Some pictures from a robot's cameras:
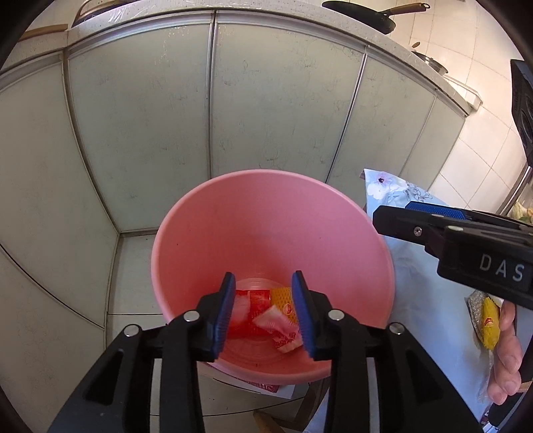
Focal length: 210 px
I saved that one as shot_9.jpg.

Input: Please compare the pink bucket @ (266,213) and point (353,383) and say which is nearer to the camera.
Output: point (353,383)
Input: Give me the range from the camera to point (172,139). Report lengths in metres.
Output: 0.458
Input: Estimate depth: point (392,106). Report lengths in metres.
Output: 0.497
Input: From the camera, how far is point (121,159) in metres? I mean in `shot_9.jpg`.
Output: 0.443
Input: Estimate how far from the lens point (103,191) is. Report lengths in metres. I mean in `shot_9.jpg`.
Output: 0.493
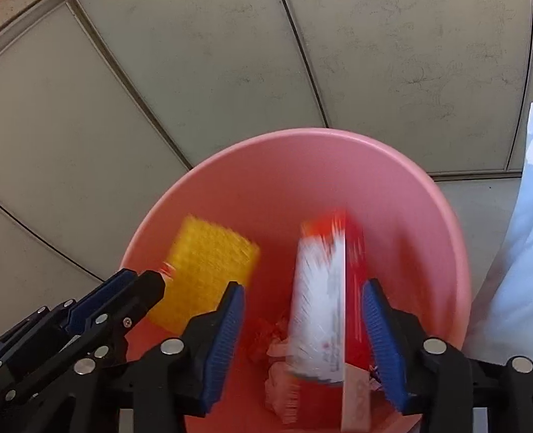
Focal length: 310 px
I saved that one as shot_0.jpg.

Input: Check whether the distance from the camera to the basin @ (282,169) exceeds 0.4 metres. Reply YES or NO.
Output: NO
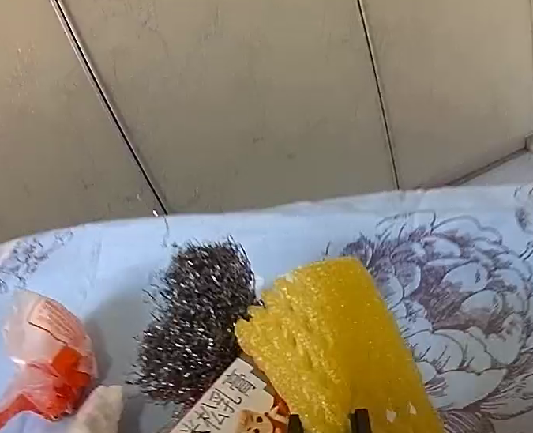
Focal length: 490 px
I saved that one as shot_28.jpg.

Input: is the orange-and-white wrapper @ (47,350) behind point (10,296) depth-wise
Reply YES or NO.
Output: NO
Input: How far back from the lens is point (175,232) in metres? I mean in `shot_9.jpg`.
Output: 0.185
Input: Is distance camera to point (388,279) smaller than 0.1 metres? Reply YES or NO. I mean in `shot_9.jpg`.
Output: NO
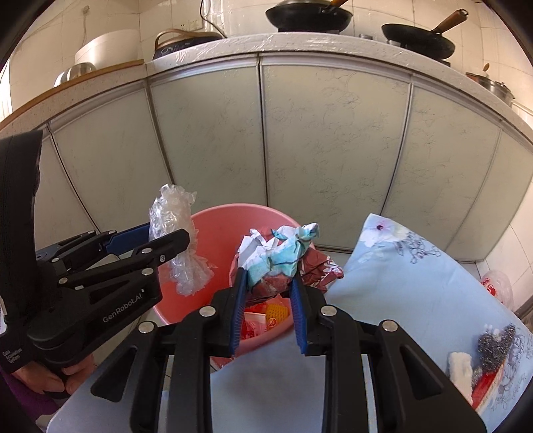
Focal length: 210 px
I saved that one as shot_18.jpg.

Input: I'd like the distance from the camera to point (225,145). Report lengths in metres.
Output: 0.598
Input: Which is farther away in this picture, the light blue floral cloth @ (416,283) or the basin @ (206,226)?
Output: basin
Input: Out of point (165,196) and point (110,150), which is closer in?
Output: point (165,196)
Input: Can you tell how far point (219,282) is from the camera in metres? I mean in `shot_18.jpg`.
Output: 0.390
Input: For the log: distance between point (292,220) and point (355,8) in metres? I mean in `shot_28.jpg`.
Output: 0.555
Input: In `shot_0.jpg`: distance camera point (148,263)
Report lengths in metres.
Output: 0.224
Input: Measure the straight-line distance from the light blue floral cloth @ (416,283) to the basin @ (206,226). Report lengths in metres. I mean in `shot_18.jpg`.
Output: 0.329
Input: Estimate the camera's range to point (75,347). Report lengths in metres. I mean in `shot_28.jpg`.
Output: 0.221
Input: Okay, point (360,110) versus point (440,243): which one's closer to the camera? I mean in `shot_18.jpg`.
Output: point (360,110)
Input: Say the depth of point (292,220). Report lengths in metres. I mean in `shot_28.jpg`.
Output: 0.260
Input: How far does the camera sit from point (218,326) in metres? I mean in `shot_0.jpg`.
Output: 0.092
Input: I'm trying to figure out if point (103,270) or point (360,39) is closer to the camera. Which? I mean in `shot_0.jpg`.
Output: point (360,39)
